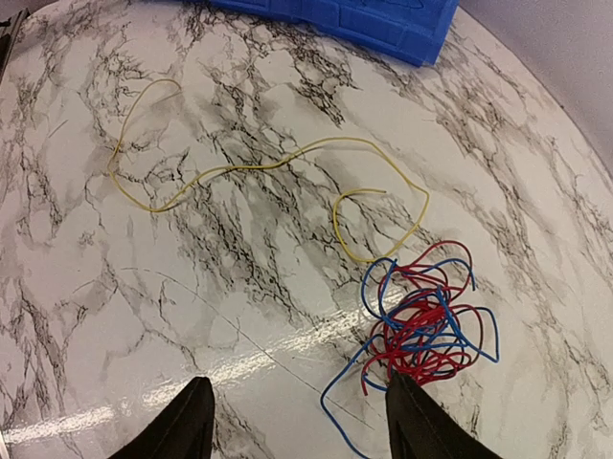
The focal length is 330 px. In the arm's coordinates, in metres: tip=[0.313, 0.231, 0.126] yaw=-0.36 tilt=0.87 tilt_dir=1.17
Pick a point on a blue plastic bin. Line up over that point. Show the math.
Blue plastic bin: pixel (405, 29)
Where the gripper would land: (291, 379)
Error right in the image ≈ 0.110 m
Error up in the image ≈ 0.296 m
Image right, in the arm's axes = (cos(yaw), sin(yaw)) = (cos(-0.36), sin(-0.36)) = (0.936, -0.352)
Image up, in the arm's axes = (-sin(yaw), cos(yaw)) = (0.352, 0.936)
Move = error right × image right + error up × image up = 0.110 × (0.936, -0.352) + 0.296 × (0.352, 0.936) = (0.207, 0.238) m
New position = tip + move = (0.313, 0.231) + (0.207, 0.238) = (0.520, 0.469) m
Length of the move = √(0.207² + 0.238²) = 0.315 m
Lined up to begin with (within 0.02 m)? 0.315 ≥ 0.02, so no
